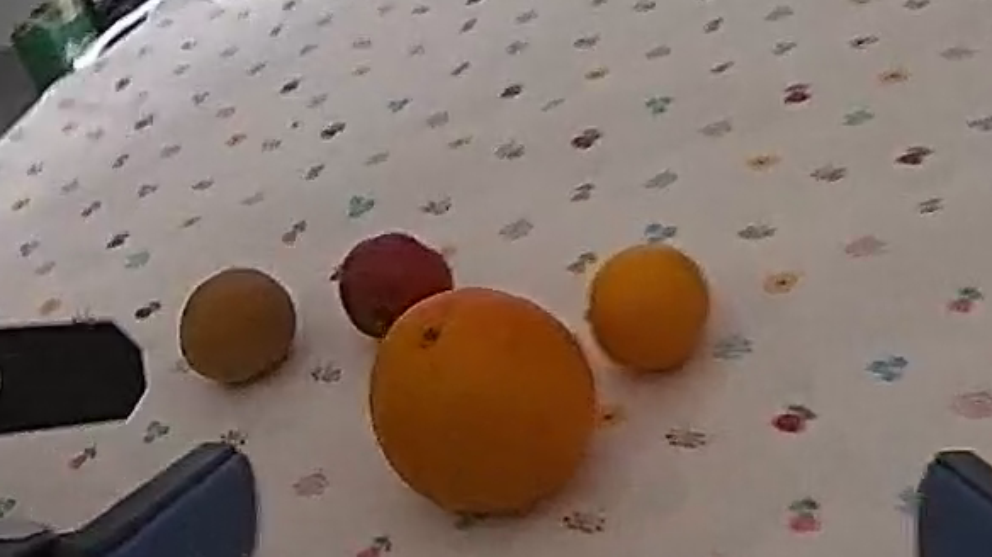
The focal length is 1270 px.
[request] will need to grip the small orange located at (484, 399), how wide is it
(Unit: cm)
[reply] 4.1 cm.
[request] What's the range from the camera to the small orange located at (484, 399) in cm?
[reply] 21.4 cm.
